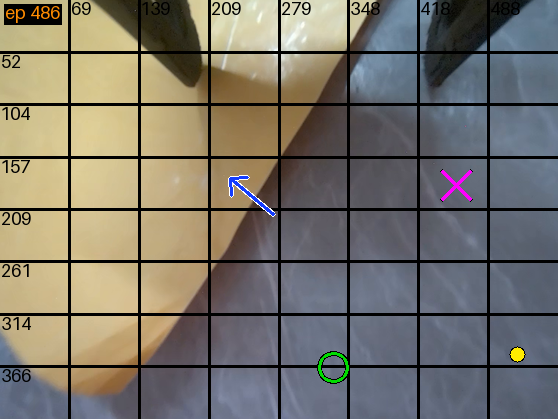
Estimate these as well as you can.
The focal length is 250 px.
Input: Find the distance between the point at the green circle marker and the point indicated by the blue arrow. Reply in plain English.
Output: About 7.4 cm apart.
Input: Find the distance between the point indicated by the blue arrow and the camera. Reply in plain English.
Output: 10.2 cm from the camera.
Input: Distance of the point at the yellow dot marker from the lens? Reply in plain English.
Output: Somewhere near 7.1 cm.
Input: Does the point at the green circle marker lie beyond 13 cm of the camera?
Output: No.
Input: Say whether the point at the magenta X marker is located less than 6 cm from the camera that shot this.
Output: No.
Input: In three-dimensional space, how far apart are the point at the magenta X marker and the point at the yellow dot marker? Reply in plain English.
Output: They're about 5.5 cm apart.
